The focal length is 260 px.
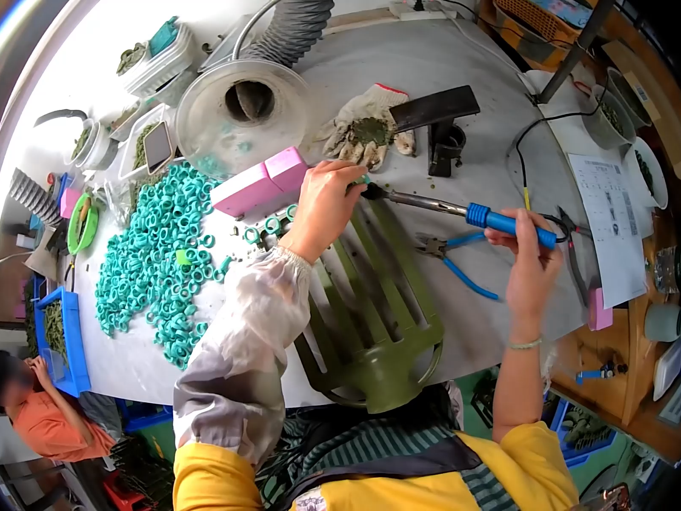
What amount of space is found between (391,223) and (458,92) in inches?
8.97

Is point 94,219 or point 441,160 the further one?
point 94,219

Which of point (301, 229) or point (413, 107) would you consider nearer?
point (301, 229)

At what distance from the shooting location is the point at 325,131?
17.27 inches

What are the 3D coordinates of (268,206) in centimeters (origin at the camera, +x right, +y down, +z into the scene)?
(-12.5, -8.7, 44.3)

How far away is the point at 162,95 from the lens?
50.1 centimetres

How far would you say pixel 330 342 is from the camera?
35.0 centimetres

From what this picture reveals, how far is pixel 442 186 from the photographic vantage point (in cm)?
39.1

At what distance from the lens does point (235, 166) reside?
42.4 cm

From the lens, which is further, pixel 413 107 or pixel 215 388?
pixel 413 107

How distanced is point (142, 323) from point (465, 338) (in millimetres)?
660

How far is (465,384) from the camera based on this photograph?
971 millimetres

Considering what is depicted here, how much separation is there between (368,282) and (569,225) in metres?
0.395

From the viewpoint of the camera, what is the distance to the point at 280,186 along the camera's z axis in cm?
42.8

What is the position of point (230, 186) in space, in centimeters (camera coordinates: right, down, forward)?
(-17.4, -11.2, 38.3)

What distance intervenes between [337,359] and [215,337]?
0.167m

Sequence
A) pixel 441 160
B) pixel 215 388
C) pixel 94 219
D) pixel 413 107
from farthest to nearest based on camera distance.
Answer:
pixel 94 219 → pixel 441 160 → pixel 413 107 → pixel 215 388

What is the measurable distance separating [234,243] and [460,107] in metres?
0.438

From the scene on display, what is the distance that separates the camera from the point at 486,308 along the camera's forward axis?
34.6cm

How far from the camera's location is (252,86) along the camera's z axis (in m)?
0.466

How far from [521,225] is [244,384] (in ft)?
1.123

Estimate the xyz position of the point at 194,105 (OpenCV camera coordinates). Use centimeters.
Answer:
(-20.7, -22.1, 29.0)

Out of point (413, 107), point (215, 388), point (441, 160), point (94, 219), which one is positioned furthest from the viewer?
point (94, 219)
